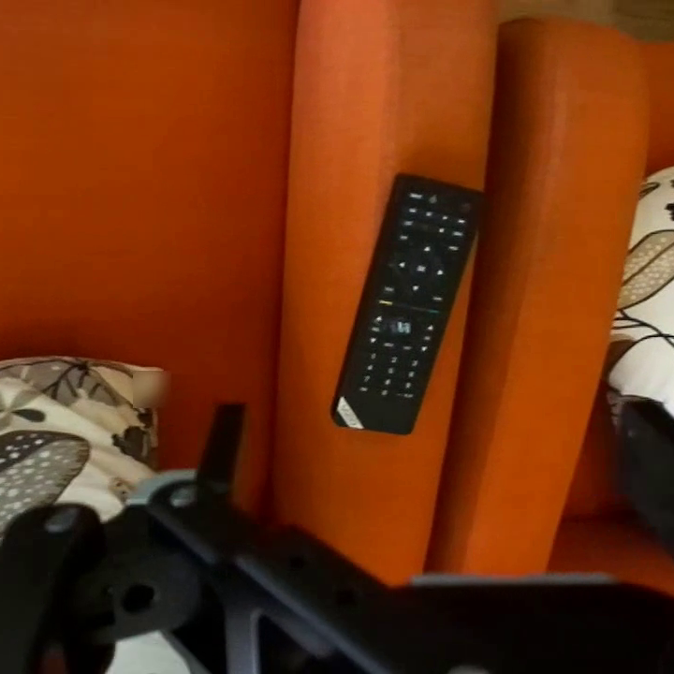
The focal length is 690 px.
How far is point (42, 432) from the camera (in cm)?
49.9
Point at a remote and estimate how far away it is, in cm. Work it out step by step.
Position in the image: (433, 209)
Endpoints: (371, 430), (441, 183)
Apparent span = √((441 - 371)² + (430 - 183)²) = 257 px
True span ≈ 16.0 cm
Distance = focal length · true span / apparent span = 690 · 16.0 / 257 = 43.0 cm
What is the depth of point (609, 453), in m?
0.748
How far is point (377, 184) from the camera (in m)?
0.415
